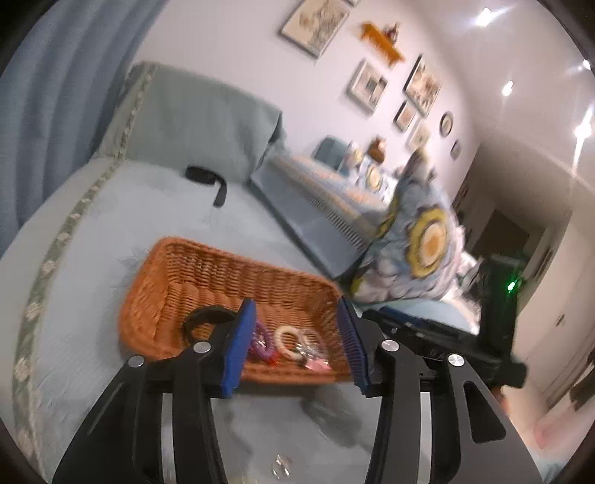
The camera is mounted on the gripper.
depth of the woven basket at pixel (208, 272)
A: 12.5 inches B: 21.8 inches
A: 12.5 inches
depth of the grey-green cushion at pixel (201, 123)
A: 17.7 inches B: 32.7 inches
B: 32.7 inches
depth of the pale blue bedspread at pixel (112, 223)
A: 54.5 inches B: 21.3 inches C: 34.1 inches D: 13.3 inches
D: 13.3 inches
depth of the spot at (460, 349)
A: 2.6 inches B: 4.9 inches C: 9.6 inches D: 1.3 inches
B: 4.9 inches
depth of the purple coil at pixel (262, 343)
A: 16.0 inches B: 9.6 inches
B: 9.6 inches
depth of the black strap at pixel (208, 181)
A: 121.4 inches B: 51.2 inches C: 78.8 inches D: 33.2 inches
D: 33.2 inches
